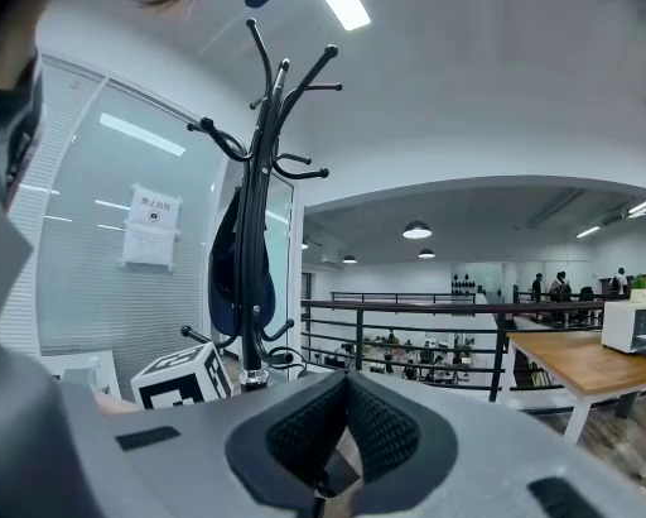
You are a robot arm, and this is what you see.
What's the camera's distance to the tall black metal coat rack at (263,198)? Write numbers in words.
thirty-three centimetres

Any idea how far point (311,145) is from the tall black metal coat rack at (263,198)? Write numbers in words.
two hundred fifty-nine centimetres

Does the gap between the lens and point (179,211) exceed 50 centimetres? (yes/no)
yes

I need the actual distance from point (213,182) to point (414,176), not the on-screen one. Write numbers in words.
one hundred eighty-one centimetres

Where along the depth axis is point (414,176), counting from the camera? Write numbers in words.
one hundred seventy-one centimetres

